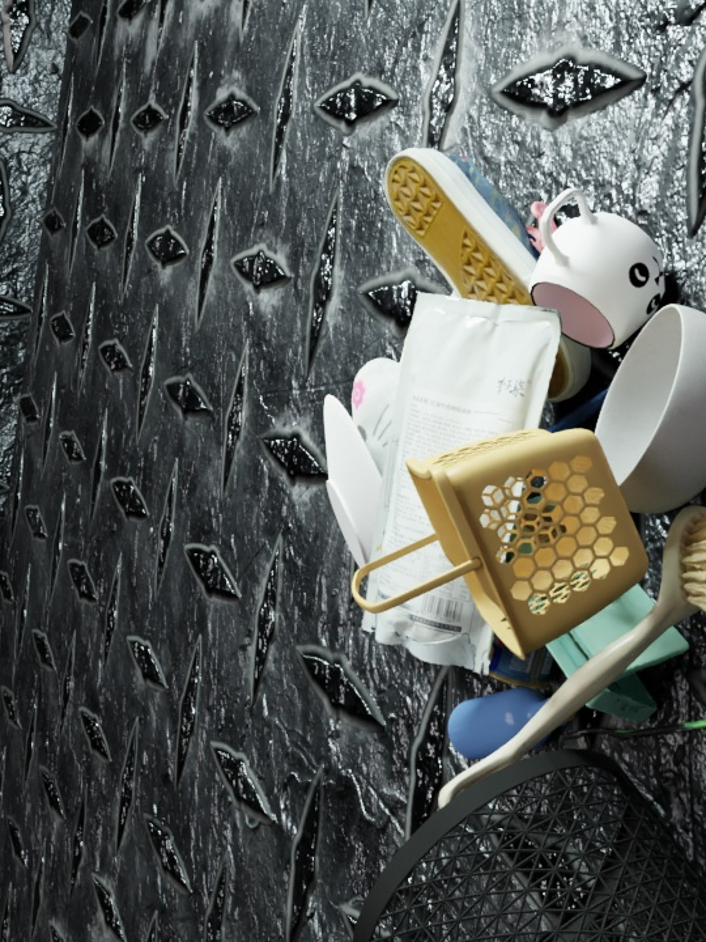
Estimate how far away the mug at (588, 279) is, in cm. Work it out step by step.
Edge pixels: (539, 217), (663, 295)
Actual size ≈ 10.2 cm
Size in pixels = √((663 − 539)² + (295 − 217)²) = 146 px
Focal length ≈ 1200 px
Depth = focal length × actual size / size in pixels = 1200 × 10.2 / 146 = 83.8 cm
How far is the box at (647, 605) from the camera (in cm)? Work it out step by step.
Edge pixels: (554, 655), (700, 511)
Actual size ≈ 14.7 cm
Size in pixels = √((700 − 554)² + (655 − 511)²) = 205 px
Depth = focal length × actual size / size in pixels = 1200 × 14.7 / 205 = 86.0 cm
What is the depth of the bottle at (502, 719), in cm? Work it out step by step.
Edge pixels: (453, 749), (538, 692)
Actual size ≈ 7.9 cm
Size in pixels = √((538 − 453)² + (749 − 692)²) = 102 px
Depth = focal length × actual size / size in pixels = 1200 × 7.9 / 102 = 92.9 cm
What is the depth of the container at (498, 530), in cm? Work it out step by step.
Edge pixels: (353, 575), (644, 575)
Actual size ≈ 18.4 cm
Size in pixels = 644 − 353 = 291 px
Depth = focal length × actual size / size in pixels = 1200 × 18.4 / 291 = 75.9 cm
